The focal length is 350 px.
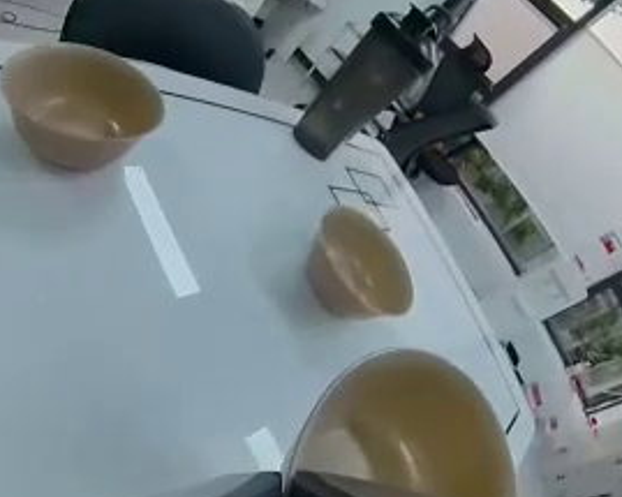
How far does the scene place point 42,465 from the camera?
0.121 meters

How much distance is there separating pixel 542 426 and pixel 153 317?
9.570 ft

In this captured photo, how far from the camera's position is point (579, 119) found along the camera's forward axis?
2283mm

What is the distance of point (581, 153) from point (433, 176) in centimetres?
124.8

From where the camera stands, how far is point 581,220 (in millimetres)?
2346

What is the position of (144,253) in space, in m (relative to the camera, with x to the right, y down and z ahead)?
(-0.117, 0.001, 0.230)

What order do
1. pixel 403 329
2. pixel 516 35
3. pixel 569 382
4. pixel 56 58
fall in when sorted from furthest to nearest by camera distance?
1. pixel 516 35
2. pixel 569 382
3. pixel 403 329
4. pixel 56 58

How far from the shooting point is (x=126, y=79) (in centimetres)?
25.8

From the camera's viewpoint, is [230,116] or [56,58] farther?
[230,116]

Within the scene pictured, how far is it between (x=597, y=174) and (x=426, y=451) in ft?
10.003

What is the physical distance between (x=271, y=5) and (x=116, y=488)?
3.697 metres

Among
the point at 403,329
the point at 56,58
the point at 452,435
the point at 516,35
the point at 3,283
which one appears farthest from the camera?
the point at 516,35

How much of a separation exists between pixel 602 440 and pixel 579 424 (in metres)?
0.204

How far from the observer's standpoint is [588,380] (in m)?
2.373

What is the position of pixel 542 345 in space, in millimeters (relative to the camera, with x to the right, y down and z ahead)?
(1691, 658, 2233)

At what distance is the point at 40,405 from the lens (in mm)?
137

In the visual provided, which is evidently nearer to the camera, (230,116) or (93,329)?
(93,329)

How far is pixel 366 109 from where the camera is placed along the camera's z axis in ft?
1.391

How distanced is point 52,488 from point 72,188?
19.5cm

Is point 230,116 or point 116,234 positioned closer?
point 116,234

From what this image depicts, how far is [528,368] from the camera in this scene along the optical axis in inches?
88.88

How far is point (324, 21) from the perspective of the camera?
3170 millimetres

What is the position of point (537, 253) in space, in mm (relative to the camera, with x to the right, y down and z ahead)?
(1851, -3, 2617)
